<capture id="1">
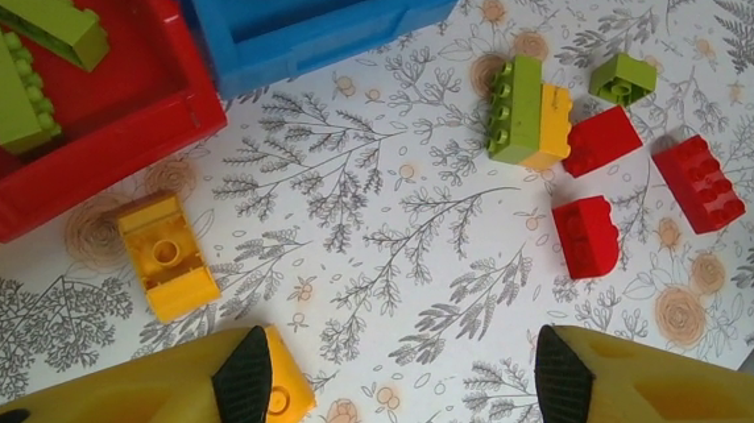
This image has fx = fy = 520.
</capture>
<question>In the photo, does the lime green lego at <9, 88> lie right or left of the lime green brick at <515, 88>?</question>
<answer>Left.</answer>
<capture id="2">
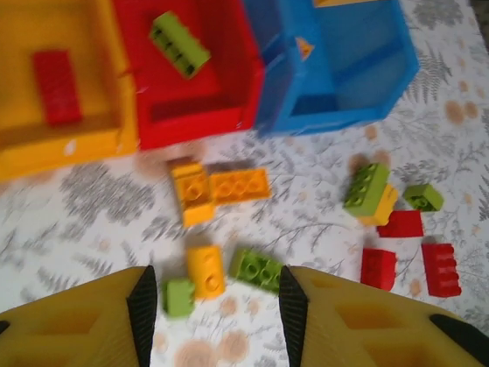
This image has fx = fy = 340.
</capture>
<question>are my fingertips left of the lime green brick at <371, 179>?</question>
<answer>Yep.</answer>
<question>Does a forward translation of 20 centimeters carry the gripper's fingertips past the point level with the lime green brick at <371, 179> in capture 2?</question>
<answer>Nope.</answer>
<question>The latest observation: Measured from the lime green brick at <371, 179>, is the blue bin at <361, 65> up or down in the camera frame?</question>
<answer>Up.</answer>
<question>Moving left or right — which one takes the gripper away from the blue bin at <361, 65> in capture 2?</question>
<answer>Left.</answer>
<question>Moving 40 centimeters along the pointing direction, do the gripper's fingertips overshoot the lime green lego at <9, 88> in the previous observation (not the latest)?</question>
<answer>Yep.</answer>
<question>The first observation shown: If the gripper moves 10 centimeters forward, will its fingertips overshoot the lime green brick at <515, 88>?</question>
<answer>Nope.</answer>
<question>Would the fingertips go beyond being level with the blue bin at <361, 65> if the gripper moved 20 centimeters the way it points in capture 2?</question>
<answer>Nope.</answer>
